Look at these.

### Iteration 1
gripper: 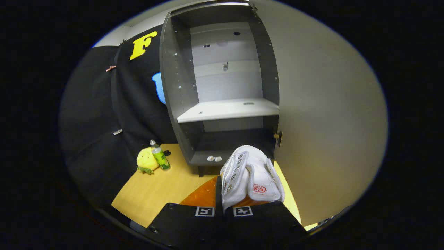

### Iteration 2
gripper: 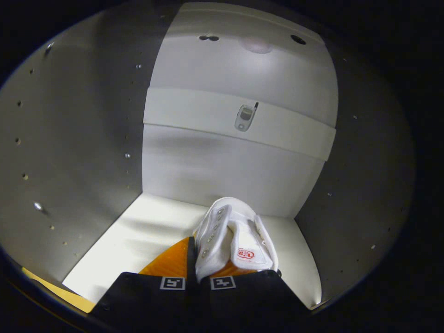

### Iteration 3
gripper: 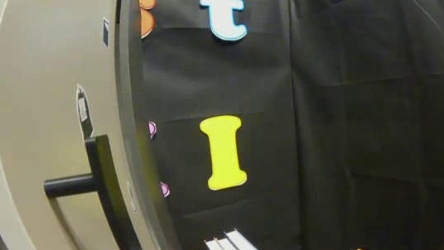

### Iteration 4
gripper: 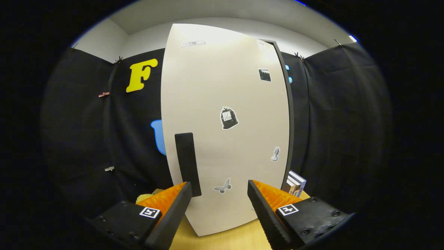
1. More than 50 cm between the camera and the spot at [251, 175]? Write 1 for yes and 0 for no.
0
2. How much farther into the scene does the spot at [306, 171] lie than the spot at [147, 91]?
Approx. 20.6 cm.
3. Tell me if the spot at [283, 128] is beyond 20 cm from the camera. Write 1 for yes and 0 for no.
1
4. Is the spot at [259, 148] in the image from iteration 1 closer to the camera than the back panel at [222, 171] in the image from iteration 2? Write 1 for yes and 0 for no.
0
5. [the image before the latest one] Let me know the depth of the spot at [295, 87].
Approx. 115.4 cm.
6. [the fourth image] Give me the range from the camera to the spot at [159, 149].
Approx. 74.3 cm.
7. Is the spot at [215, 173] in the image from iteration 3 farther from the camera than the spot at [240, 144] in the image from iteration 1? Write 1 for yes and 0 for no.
1
